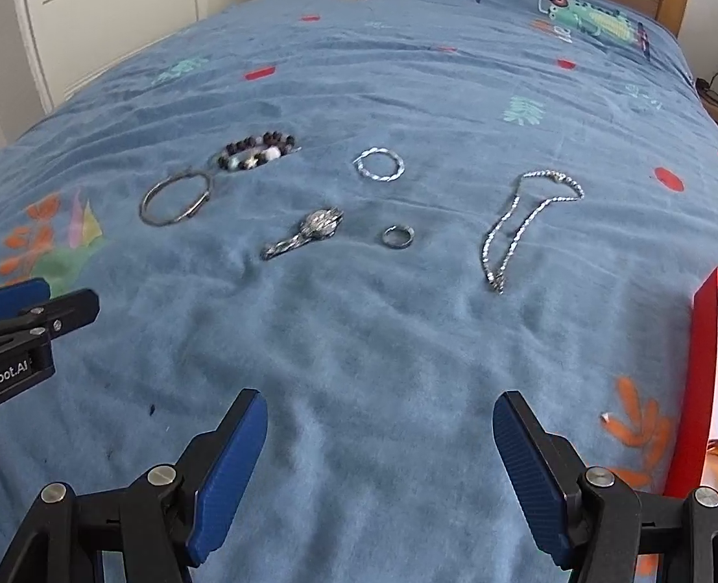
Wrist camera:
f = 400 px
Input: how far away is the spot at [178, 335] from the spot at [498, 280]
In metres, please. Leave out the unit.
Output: 0.207
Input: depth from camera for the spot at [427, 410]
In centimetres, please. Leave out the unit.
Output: 19.6
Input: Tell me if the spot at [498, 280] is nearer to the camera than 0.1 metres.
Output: no
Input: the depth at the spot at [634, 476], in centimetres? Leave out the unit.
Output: 16.4
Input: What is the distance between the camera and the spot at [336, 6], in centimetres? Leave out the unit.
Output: 81.8
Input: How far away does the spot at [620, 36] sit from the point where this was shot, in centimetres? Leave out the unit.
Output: 82.5
